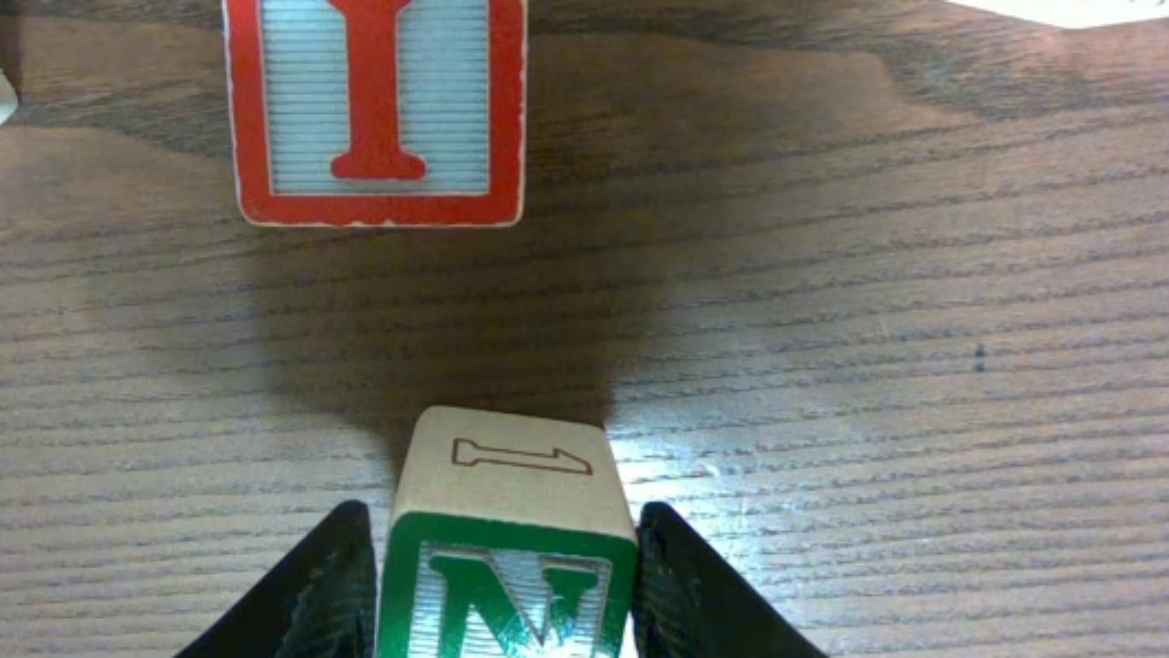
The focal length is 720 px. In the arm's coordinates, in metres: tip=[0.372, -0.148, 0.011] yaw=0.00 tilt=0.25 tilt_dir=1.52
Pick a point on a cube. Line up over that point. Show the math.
Cube: pixel (514, 542)
Where the gripper would land: (488, 543)
Error right in the picture ≈ 0.003 m
Error up in the picture ≈ 0.007 m
Picture right, in the arm's axes = (cos(yaw), sin(yaw)) = (cos(0.00), sin(0.00)) = (1.000, 0.000)
Picture up, in the arm's axes = (-sin(yaw), cos(yaw)) = (0.000, 1.000)
Move = error right × picture right + error up × picture up = 0.003 × (1.000, 0.000) + 0.007 × (0.000, 1.000) = (0.003, 0.007) m
New position = tip + move = (0.372, -0.148) + (0.003, 0.007) = (0.375, -0.141) m
Distance to move = √(0.003² + 0.007²) = 0.008 m
Lined up already (within 0.02 m)? 0.008 < 0.02, so yes
